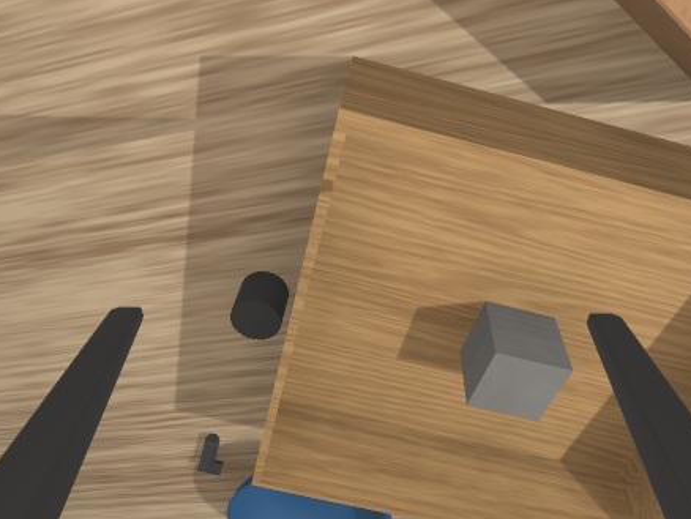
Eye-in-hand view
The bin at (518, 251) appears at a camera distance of 264 mm.
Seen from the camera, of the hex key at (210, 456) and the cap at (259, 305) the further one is the hex key.
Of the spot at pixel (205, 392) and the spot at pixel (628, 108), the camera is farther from the spot at pixel (205, 392).
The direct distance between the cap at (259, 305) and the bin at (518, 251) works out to 128 mm.
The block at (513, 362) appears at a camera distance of 254 mm.
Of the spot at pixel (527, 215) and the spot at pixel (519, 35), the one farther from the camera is the spot at pixel (527, 215).
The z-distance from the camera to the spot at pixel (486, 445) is 347 mm.
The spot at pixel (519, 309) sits 283 mm from the camera.
